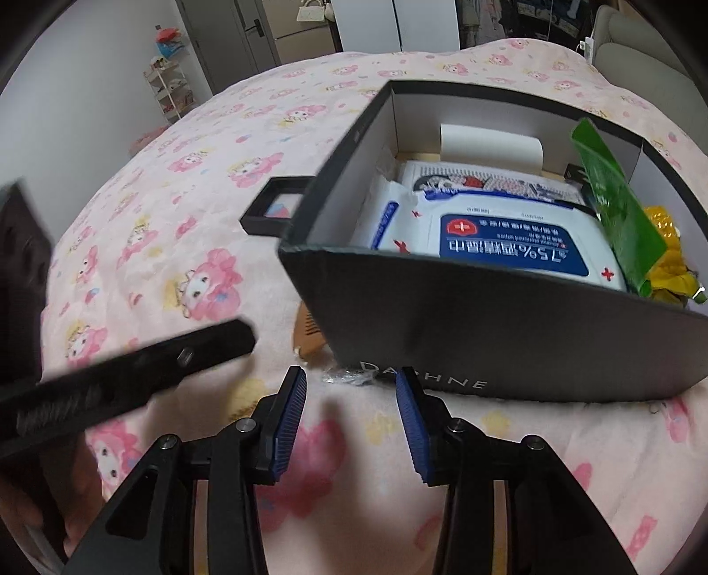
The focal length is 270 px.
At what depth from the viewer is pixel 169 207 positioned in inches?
12.60

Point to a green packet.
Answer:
(615, 208)

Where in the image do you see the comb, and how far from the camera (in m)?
(310,336), 0.157 m

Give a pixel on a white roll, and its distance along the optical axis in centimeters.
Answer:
[491,146], 19.0 centimeters

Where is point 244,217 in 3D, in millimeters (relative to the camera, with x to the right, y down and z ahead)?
(-101, -81, 238)

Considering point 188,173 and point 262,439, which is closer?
point 262,439

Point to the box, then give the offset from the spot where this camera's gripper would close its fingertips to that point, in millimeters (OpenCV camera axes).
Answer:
(487, 336), offset (47, -24, -42)

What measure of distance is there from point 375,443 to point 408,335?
0.071m

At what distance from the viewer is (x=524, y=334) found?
7.9 centimetres

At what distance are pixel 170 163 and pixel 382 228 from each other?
0.563 meters

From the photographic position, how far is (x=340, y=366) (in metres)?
0.159

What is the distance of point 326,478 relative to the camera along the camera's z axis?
4.94 inches

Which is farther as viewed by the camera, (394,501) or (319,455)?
(319,455)

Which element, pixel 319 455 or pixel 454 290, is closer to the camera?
pixel 454 290

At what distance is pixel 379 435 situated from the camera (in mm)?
135

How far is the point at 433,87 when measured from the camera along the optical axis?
0.187 meters

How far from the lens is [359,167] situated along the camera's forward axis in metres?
0.137

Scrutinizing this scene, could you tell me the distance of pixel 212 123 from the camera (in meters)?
0.561

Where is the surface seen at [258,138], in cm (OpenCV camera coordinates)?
(-15.9, -28.5, 39.5)

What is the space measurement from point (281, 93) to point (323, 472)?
0.831 metres

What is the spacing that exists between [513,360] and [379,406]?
0.258ft
